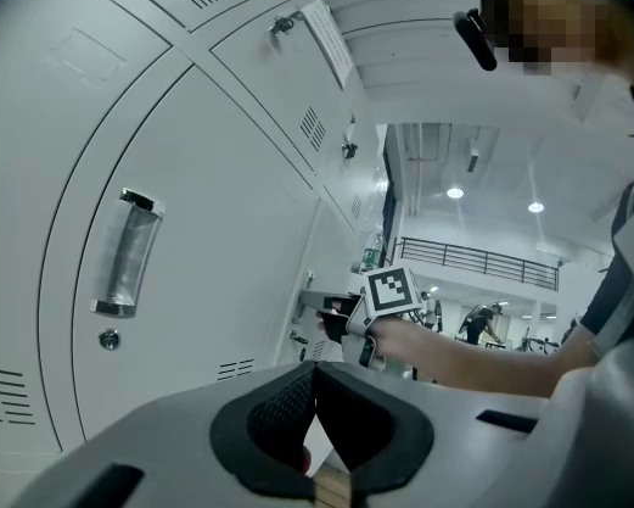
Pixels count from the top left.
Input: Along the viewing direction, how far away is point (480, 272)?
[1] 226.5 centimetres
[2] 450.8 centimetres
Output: 2
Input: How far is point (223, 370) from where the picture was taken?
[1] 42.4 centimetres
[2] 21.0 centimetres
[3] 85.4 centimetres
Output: 2
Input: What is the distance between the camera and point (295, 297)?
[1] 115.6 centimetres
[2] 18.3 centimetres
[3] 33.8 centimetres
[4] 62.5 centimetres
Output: 3
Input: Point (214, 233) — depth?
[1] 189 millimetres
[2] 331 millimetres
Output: 1
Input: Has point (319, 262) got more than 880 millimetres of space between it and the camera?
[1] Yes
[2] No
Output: 2
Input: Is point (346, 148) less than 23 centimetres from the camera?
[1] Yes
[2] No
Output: 2
